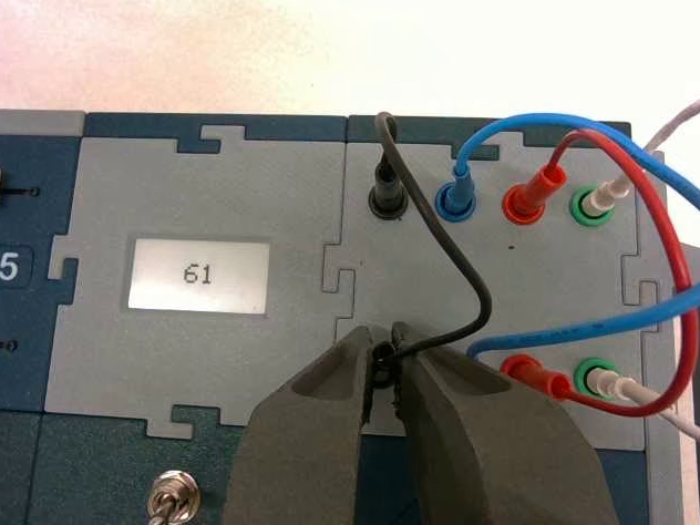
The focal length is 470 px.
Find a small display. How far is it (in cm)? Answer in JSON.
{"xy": [193, 275], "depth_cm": 16.9}
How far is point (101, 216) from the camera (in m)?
0.174
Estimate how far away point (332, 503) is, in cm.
6.9
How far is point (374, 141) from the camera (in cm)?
17.1
